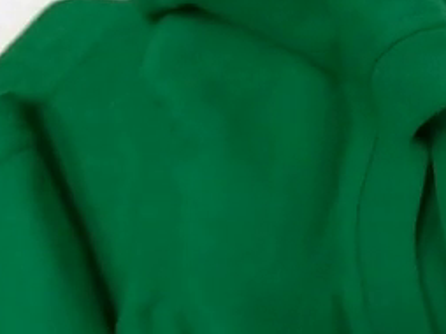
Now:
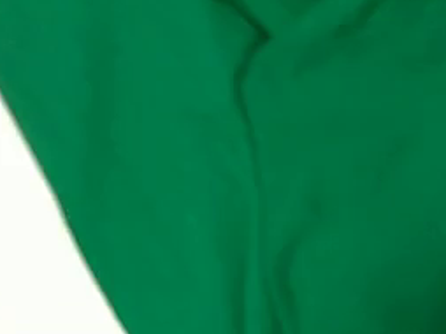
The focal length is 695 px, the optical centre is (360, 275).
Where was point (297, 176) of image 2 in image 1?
out of view
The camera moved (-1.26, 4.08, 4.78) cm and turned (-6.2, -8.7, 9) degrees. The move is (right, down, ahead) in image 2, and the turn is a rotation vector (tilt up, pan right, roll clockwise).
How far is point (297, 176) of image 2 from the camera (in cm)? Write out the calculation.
Match in image 1: out of view, so can't triangulate
Depth ~ 20.6 cm
